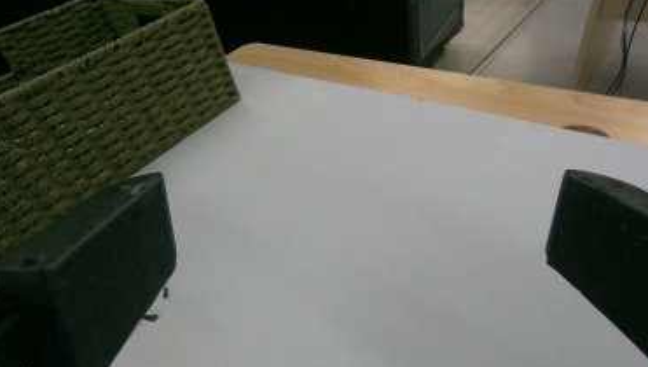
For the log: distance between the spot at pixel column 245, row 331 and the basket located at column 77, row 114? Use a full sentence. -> From the spot at pixel column 245, row 331 to the basket located at column 77, row 114 it is 25.4 centimetres.
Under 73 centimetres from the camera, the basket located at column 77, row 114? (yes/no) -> yes
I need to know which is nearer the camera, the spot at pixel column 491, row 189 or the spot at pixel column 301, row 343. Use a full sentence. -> Looking at the spot at pixel column 491, row 189 and the spot at pixel column 301, row 343, the camera sits closer to the spot at pixel column 301, row 343.
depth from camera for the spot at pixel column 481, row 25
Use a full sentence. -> Measured from the camera, the spot at pixel column 481, row 25 is 215.7 centimetres away.
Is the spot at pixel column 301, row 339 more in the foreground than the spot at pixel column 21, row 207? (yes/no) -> yes
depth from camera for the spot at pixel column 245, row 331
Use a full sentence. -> By my estimate, the spot at pixel column 245, row 331 is 24.2 centimetres from the camera.
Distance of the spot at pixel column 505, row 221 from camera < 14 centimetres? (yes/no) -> no
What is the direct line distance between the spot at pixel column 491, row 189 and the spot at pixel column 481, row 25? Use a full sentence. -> The direct distance between the spot at pixel column 491, row 189 and the spot at pixel column 481, row 25 works out to 221.3 centimetres.
